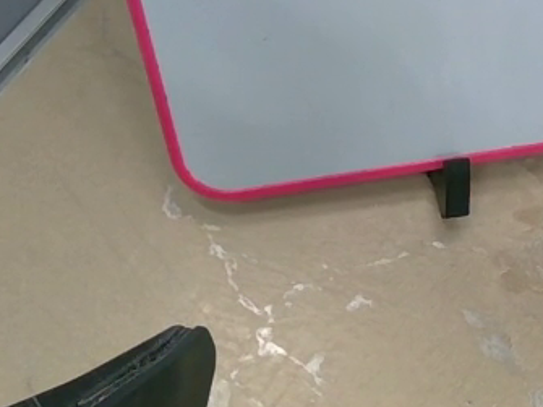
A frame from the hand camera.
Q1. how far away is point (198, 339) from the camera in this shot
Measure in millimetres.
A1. Maybe 144 millimetres.

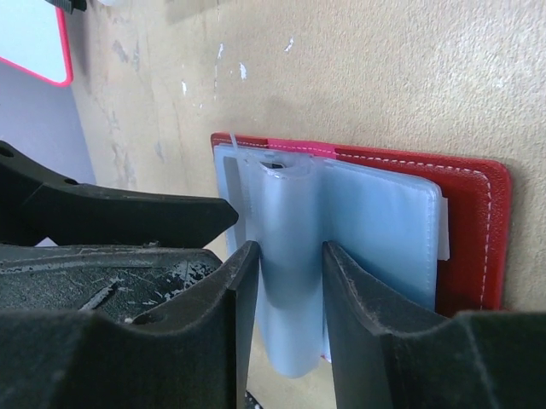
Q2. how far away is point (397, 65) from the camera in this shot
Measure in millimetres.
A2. Maybe 106 millimetres.

